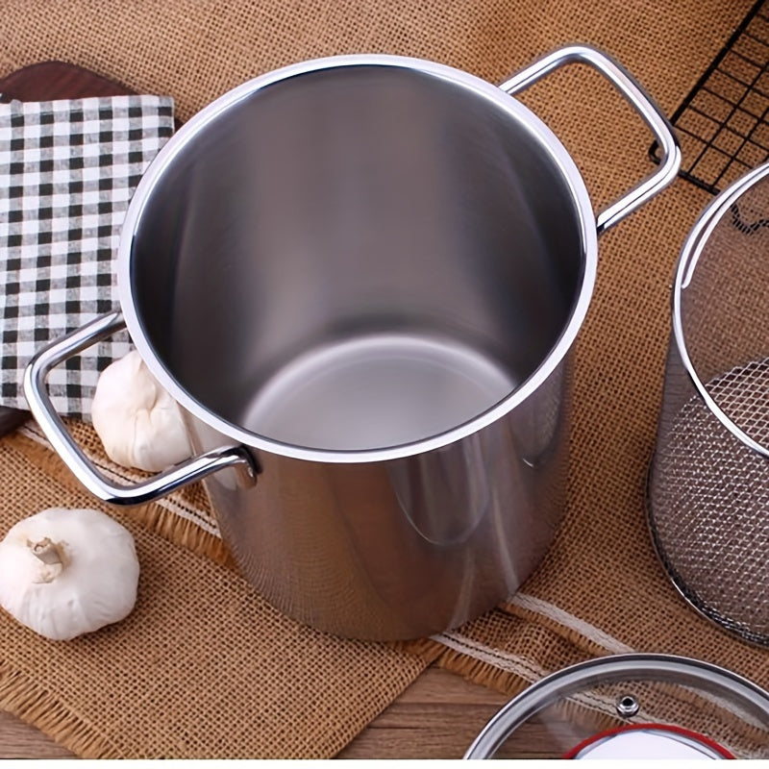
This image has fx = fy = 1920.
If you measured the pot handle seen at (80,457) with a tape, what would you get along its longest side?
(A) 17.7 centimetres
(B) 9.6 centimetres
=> B
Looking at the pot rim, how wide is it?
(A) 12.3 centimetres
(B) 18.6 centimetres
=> B
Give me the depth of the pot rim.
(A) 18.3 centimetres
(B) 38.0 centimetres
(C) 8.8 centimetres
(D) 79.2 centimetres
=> D
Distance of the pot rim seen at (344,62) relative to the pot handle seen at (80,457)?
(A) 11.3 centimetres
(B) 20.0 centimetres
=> B
